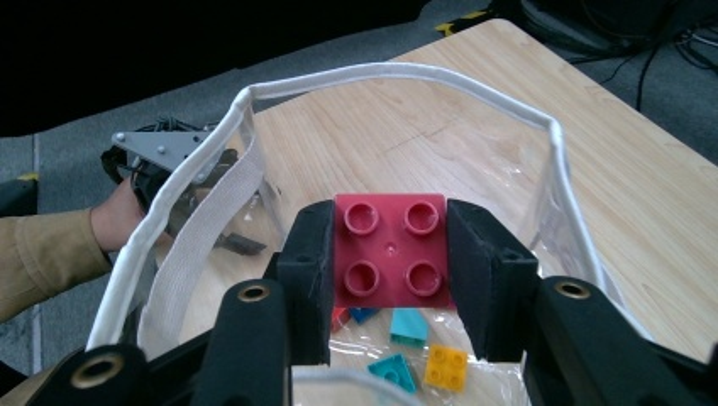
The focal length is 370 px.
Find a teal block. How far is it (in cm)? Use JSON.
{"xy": [410, 327], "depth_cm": 31.1}
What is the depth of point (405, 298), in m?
0.109
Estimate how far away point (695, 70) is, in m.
1.412
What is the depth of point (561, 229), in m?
0.191
